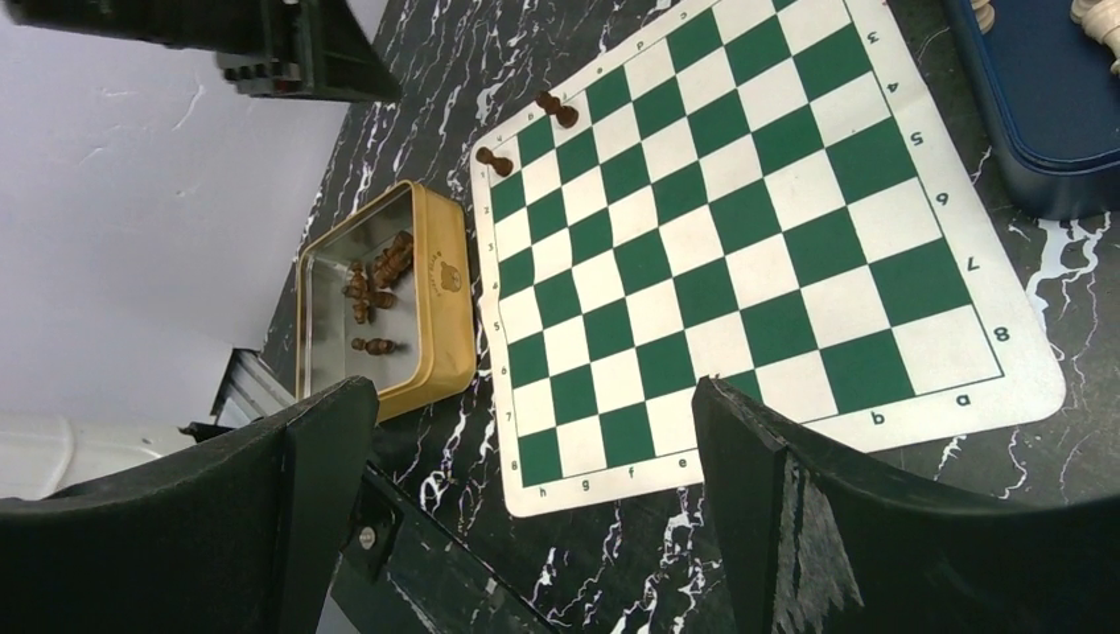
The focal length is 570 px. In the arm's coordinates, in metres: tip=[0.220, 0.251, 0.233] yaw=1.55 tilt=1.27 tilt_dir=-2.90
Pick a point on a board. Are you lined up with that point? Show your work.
Board: at (736, 234)
Where the gripper would land, going straight down: (792, 445)
Offset right in the picture ~ -0.017 m
Offset up in the picture ~ 0.130 m
Picture right, in the arm's axes = (cos(yaw), sin(yaw)) = (cos(1.55), sin(1.55)) = (0.021, 1.000)
Picture up, in the arm's axes = (-sin(yaw), cos(yaw)) = (-1.000, 0.021)
Move = offset right * picture right + offset up * picture up = -0.017 * (0.021, 1.000) + 0.130 * (-1.000, 0.021) = (-0.130, -0.014) m
New position = tip + move = (0.220, 0.251) + (-0.130, -0.014) = (0.090, 0.237) m
Length of the move = sqrt((-0.130)**2 + (-0.014)**2) = 0.131 m
Lined up (within 0.02 m)? 0.131 >= 0.02, so no
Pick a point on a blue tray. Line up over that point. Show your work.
Blue tray: at (1036, 66)
Where the gripper would land, going straight down: (792, 445)
Offset right in the picture ~ 0.139 m
Offset up in the picture ~ 0.172 m
Picture right, in the arm's axes = (cos(yaw), sin(yaw)) = (cos(1.55), sin(1.55)) = (0.021, 1.000)
Picture up, in the arm's axes = (-sin(yaw), cos(yaw)) = (-1.000, 0.021)
Move = offset right * picture right + offset up * picture up = 0.139 * (0.021, 1.000) + 0.172 * (-1.000, 0.021) = (-0.169, 0.143) m
New position = tip + move = (0.220, 0.251) + (-0.169, 0.143) = (0.051, 0.394) m
Length of the move = sqrt((-0.169)**2 + 0.143**2) = 0.221 m
Lined up before the move (within 0.02 m)? 0.221 >= 0.02, so no
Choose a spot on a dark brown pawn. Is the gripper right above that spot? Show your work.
Dark brown pawn: at (565, 112)
Where the gripper would land, going straight down: (792, 445)
Offset right in the picture ~ -0.137 m
Offset up in the picture ~ 0.267 m
Picture right, in the arm's axes = (cos(yaw), sin(yaw)) = (cos(1.55), sin(1.55)) = (0.021, 1.000)
Picture up, in the arm's axes = (-sin(yaw), cos(yaw)) = (-1.000, 0.021)
Move = offset right * picture right + offset up * picture up = -0.137 * (0.021, 1.000) + 0.267 * (-1.000, 0.021) = (-0.270, -0.131) m
New position = tip + move = (0.220, 0.251) + (-0.270, -0.131) = (-0.050, 0.120) m
Length of the move = sqrt((-0.270)**2 + (-0.131)**2) = 0.300 m
Lined up (within 0.02 m)? 0.300 >= 0.02, so no
